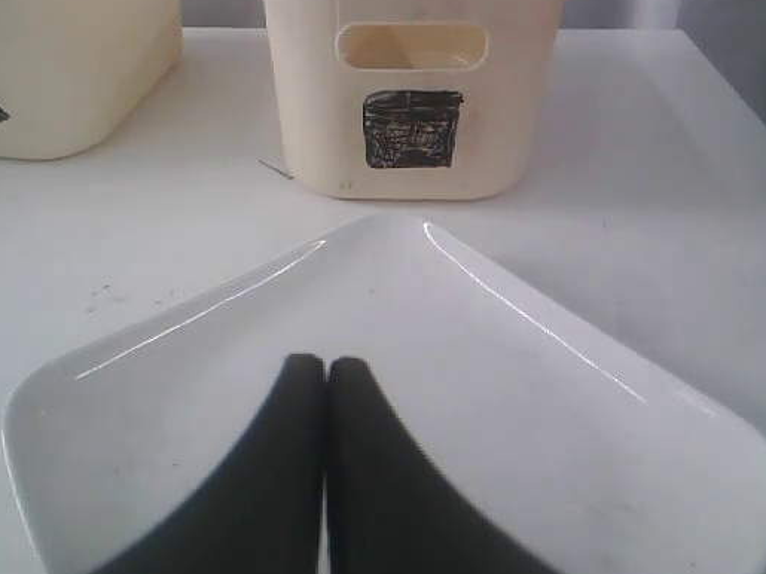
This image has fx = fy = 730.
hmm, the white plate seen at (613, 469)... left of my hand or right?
Right.
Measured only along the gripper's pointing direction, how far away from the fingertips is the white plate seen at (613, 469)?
141 millimeters.
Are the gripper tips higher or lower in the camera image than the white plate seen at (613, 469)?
Higher.
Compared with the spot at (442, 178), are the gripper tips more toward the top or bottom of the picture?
Bottom.
